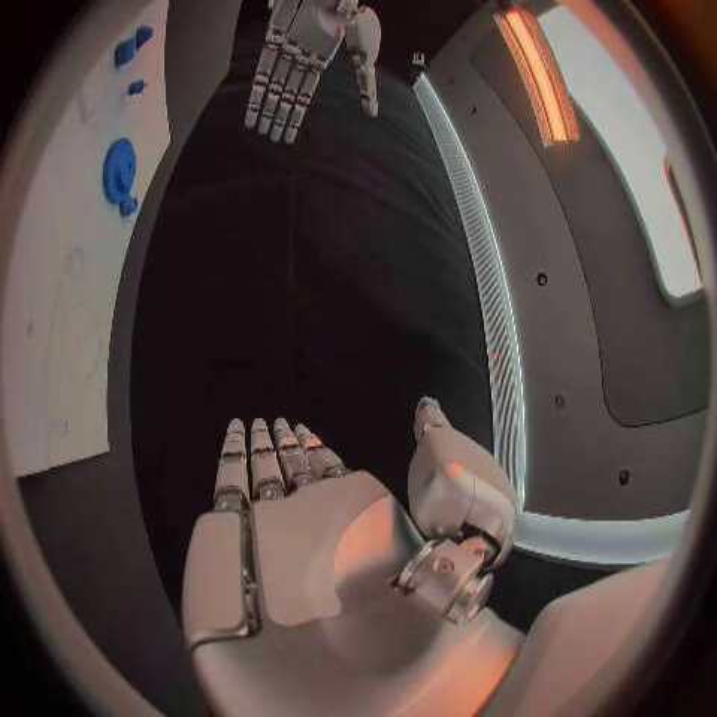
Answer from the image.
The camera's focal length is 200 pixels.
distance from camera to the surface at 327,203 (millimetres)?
784 millimetres from the camera.
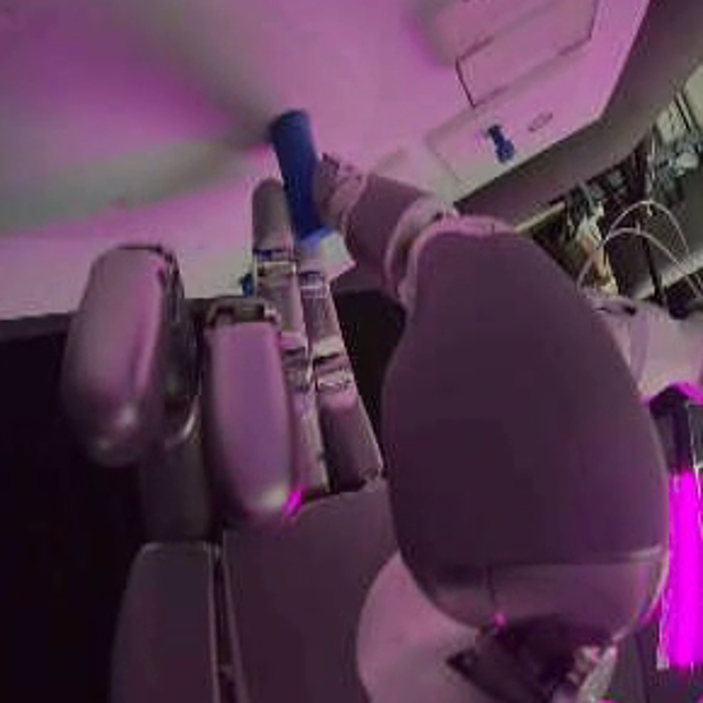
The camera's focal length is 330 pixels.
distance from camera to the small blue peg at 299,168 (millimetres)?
111 millimetres from the camera.
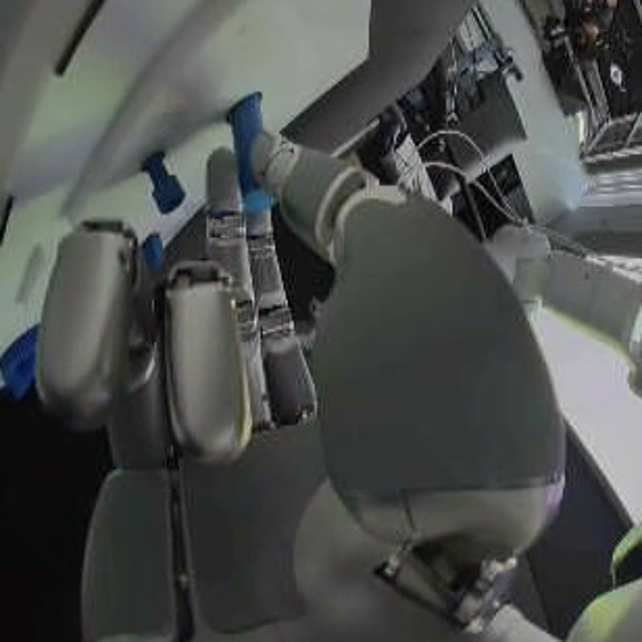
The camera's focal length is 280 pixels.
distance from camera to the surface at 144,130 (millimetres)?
83 millimetres from the camera.
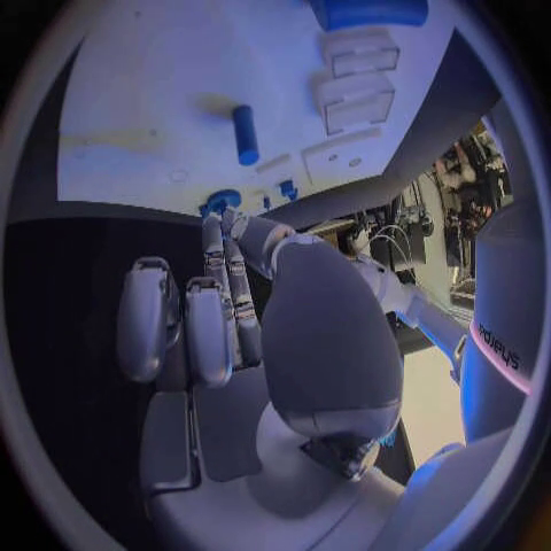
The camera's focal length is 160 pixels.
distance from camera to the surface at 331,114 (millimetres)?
103 millimetres from the camera.
